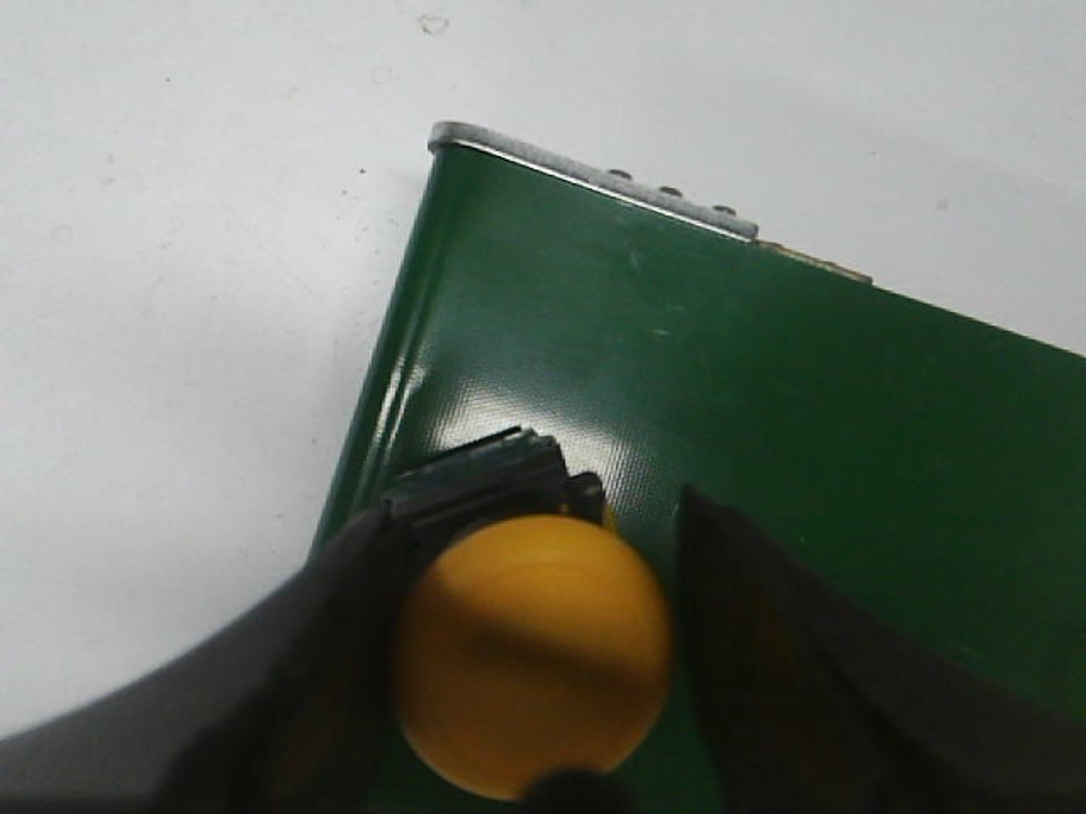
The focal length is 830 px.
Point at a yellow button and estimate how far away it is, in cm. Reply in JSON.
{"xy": [533, 636], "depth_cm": 10.8}
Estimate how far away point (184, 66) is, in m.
0.25
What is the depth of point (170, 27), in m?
0.25
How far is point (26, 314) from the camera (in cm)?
24.3
